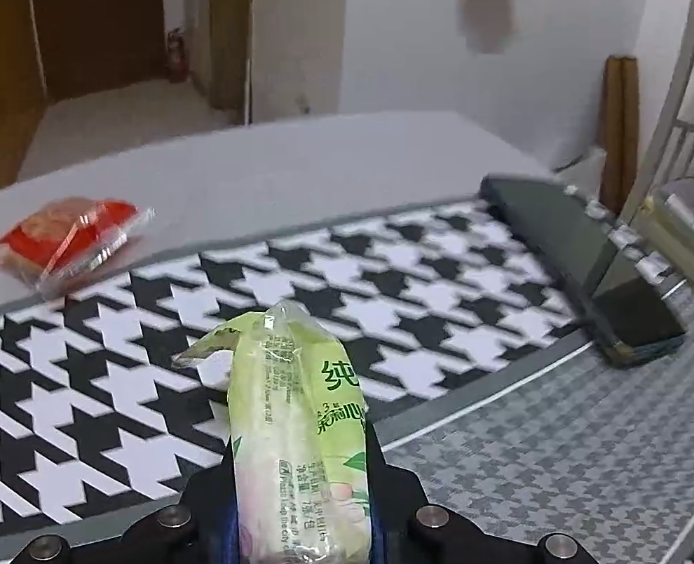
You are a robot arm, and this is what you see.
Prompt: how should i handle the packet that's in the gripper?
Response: hold it gently so the soft plastic wrapper doesn't get crushed or torn.

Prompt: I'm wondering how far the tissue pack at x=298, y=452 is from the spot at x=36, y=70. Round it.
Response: 366 cm

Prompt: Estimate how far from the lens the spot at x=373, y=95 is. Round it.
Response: 120 cm

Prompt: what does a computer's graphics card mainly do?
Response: renders images for the display

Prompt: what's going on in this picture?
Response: a gripper is holding a green and clear plastic packet over a table with a black and white patterned mat, with a red-wrapped snack and a dark phone-like slab also on the table.

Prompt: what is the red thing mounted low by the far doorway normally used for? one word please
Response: firefighting

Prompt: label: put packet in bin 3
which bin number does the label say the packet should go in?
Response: the label says it goes in bin 3.

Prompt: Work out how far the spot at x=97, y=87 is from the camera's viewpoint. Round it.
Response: 285 cm

